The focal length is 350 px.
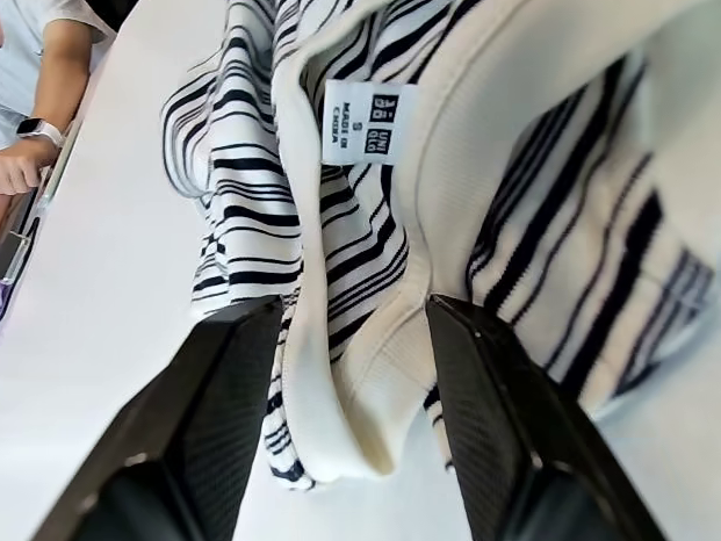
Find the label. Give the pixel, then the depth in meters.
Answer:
(365, 121), 0.110 meters

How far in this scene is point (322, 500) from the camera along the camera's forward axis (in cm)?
12.1

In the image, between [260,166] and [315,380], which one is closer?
[315,380]

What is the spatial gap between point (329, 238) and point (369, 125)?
0.037 metres

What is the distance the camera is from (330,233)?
0.121 metres

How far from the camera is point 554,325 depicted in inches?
3.42

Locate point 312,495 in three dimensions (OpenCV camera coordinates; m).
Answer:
(-0.017, 0.081, 0.123)

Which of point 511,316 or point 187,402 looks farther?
point 511,316

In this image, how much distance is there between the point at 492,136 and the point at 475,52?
0.018 m

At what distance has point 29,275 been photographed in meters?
0.410

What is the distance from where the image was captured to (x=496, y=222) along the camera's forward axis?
94 millimetres

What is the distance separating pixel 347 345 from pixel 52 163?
683mm

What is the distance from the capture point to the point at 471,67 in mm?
81

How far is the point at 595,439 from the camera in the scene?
0.177 ft

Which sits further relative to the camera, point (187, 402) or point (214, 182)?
point (214, 182)

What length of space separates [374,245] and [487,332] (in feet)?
0.185

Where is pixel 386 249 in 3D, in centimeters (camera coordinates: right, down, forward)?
(0.8, -0.7, 11.4)

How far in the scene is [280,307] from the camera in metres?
0.099
